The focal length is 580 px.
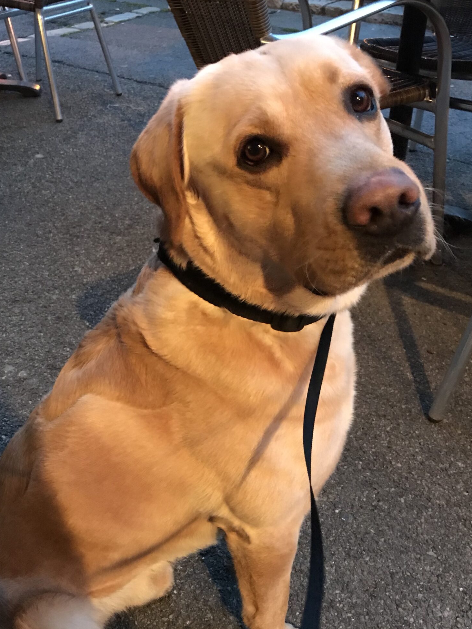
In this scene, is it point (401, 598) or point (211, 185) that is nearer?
point (211, 185)

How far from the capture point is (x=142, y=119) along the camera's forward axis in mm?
4509

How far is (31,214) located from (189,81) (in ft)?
8.15

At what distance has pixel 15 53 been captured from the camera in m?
5.12

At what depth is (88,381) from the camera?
4.15 ft

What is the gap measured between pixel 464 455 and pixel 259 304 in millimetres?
1163

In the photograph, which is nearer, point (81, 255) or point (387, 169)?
point (387, 169)

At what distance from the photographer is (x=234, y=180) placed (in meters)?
1.19

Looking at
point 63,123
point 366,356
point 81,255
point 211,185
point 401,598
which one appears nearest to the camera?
point 211,185

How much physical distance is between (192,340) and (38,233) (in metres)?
2.37

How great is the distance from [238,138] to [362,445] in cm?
127

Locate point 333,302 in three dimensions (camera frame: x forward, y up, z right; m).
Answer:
(1.28, 0.02, 0.21)

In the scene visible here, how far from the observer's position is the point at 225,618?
1595mm

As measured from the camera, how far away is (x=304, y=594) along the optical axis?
1635mm

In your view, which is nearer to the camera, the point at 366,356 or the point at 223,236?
the point at 223,236

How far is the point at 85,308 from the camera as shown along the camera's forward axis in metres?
2.72

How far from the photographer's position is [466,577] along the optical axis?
1639mm

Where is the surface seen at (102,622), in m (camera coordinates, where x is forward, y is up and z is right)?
(1.33, -0.72, -0.31)

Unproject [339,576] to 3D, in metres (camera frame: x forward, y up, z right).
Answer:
(1.66, -0.76, 0.30)

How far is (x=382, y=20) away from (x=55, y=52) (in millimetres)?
3474

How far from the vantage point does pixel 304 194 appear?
1.10m

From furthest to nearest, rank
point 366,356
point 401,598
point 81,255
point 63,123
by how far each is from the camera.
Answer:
1. point 63,123
2. point 81,255
3. point 366,356
4. point 401,598

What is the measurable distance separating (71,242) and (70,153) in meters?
1.19
